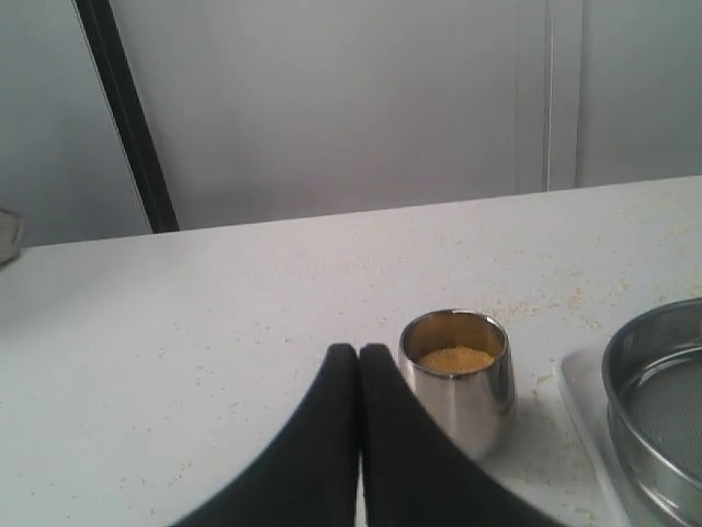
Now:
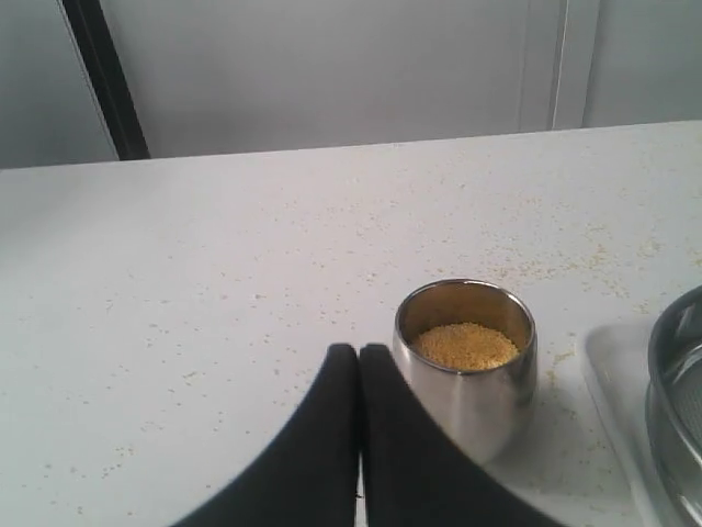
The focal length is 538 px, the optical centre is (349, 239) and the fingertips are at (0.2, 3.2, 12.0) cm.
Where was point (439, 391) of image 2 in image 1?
[437, 395]
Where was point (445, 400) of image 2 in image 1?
[443, 403]
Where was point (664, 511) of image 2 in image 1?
[624, 491]
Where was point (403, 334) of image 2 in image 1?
[407, 354]
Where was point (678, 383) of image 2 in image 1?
[636, 394]
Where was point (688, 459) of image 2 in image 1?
[638, 447]
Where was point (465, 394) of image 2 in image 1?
[457, 395]
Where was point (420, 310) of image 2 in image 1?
[420, 335]
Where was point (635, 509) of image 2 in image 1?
[600, 489]
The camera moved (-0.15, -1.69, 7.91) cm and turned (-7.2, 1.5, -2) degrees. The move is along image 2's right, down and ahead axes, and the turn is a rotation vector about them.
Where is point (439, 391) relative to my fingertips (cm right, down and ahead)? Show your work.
Same point in image 1: (437, 395)
Lens distortion: small
Corrected for the turn = (437, 395) rotated by (7.2, -1.5, 2) degrees = (416, 326)
Parallax in y = 326 - 391 = -65 px
Pixels from centre = 326 - 239 = 87 px
Depth = (focal length × move down - pixels from centre × move ahead) / parallax = (538 × (-1.69) - 87 × 7.91) / (-65) = (-909.22 - 688.17) / (-65) = -1597.39 / (-65) = 24.6 cm
Right of the camera = (x - centre x) × depth / focal length = (439 - 349) × 24.6 / 538 = 4.1 cm
Down from the camera = (y - centre y) × depth / focal length = (391 - 239) × 24.6 / 538 = 7.0 cm
Offset = (right, down, depth) - fingertips = (4.1, 7.0, 24.6) - (0.2, 3.2, 12.0) = (3.9, 3.8, 12.6) cm
Between the fingers? no
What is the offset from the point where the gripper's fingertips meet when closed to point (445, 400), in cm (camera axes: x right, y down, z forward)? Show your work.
Same point in image 1: (443, 403)
Lens distortion: small
Corrected for the turn = (443, 403) rotated by (7.2, -1.5, 2) degrees = (422, 334)
Parallax in y = 334 - 400 = -66 px
Pixels from centre = 334 - 239 = 95 px
Depth = (focal length × move down - pixels from centre × move ahead) / parallax = (538 × (-1.69) - 95 × 7.91) / (-66) = (-909.22 - 751.45) / (-66) = -1660.67 / (-66) = 25.2 cm
Right of the camera = (x - centre x) × depth / focal length = (445 - 349) × 25.2 / 538 = 4.5 cm
Down from the camera = (y - centre y) × depth / focal length = (400 - 239) × 25.2 / 538 = 7.5 cm
Offset = (right, down, depth) - fingertips = (4.5, 7.5, 25.2) - (0.2, 3.2, 12.0) = (4.3, 4.3, 13.2) cm
Between the fingers? no
